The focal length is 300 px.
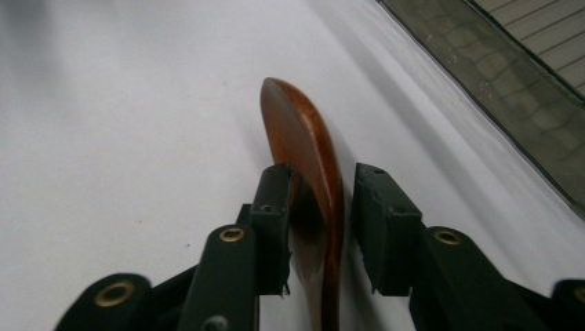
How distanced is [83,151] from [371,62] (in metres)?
0.135

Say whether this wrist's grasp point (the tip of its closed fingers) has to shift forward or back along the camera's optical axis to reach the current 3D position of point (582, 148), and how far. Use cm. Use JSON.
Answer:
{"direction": "back", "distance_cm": 1.8}

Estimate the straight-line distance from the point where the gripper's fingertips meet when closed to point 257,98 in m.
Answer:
0.049

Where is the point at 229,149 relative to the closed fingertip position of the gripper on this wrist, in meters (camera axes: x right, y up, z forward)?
(-0.035, 0.013, 0.013)

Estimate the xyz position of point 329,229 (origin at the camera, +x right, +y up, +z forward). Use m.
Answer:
(0.008, -0.014, 0.068)

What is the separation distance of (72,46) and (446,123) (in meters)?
0.187

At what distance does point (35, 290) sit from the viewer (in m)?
0.108

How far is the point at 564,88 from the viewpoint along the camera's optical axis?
9.1 centimetres

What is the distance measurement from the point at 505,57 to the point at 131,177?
148 millimetres

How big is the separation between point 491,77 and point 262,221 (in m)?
0.105

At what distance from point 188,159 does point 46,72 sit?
95mm

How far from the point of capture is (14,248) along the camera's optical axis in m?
0.115

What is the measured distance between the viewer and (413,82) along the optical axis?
133 millimetres

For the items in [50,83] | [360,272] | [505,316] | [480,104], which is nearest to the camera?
[505,316]

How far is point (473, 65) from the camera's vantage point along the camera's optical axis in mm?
116

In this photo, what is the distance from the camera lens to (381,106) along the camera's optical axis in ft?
0.422

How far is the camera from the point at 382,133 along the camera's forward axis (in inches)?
4.87

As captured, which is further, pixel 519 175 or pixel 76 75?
pixel 76 75

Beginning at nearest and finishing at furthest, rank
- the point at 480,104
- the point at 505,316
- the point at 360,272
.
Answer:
the point at 505,316 < the point at 360,272 < the point at 480,104

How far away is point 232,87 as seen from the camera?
0.138 m

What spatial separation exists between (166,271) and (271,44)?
0.111 m

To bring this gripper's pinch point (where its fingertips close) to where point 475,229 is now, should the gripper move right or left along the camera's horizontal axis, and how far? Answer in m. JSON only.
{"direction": "right", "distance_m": 0.056}

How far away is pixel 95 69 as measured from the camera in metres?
0.149

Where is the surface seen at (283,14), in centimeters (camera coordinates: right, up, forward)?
(-0.5, 7.8, 15.5)

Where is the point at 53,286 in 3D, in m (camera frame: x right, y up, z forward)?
(-0.087, -0.044, 0.108)

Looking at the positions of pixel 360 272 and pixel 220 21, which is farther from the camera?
pixel 220 21

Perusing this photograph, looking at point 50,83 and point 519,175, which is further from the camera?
point 50,83
